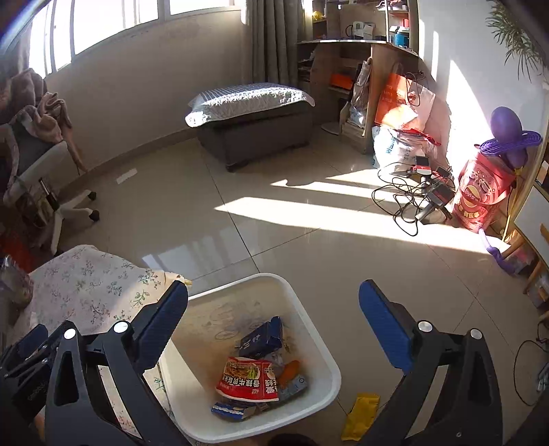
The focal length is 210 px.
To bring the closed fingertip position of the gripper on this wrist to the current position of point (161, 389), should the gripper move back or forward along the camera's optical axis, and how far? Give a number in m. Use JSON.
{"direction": "forward", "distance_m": 0.056}

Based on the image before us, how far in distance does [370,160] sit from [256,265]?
0.922 meters

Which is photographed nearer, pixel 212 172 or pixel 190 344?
pixel 190 344

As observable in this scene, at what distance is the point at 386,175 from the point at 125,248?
1289 mm

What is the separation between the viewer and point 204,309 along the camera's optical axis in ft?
1.017

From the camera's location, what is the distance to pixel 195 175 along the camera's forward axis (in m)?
1.084

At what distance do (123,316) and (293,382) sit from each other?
0.345 meters

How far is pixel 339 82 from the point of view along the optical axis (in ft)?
4.157

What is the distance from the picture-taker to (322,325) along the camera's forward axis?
496 millimetres

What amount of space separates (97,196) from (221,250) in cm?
112.2

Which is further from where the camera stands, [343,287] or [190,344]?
[343,287]

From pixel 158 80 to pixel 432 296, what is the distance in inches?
78.44

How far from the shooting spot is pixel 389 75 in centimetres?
79.1

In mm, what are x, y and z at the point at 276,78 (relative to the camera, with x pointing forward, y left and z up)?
(1325, -12, 1102)

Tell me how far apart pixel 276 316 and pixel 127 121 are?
172.7 centimetres

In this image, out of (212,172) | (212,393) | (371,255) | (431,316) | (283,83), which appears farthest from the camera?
(283,83)

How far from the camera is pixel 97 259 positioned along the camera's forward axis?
37.7 centimetres

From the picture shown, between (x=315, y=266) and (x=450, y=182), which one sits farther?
(x=450, y=182)

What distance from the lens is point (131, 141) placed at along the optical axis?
1.333 m

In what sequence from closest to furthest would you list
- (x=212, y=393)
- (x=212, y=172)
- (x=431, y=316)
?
(x=212, y=393) → (x=431, y=316) → (x=212, y=172)

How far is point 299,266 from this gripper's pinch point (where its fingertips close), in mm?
521

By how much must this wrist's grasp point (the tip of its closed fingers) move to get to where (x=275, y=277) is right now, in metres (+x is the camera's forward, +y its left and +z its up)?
(0.183, -0.001, -0.043)

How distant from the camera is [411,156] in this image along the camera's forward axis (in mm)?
885

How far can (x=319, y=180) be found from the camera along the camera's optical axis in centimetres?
96.1

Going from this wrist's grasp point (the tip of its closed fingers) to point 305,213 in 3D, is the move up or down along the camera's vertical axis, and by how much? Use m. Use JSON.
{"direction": "up", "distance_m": 0.077}

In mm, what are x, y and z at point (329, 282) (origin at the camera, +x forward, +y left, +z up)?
(588, -160, -169)

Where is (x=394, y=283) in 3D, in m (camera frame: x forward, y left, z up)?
(0.557, -0.369, -0.182)
